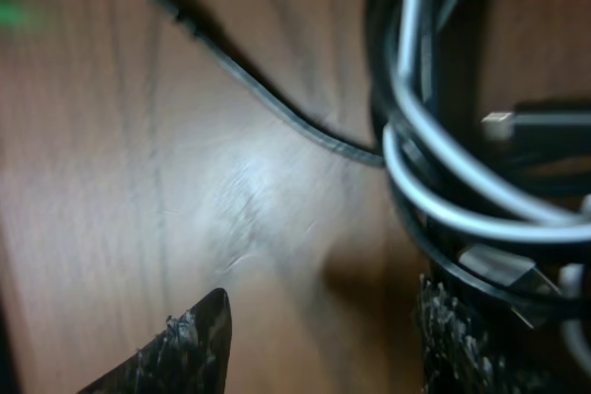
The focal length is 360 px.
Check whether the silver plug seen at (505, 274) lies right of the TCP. yes
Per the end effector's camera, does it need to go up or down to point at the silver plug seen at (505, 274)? up
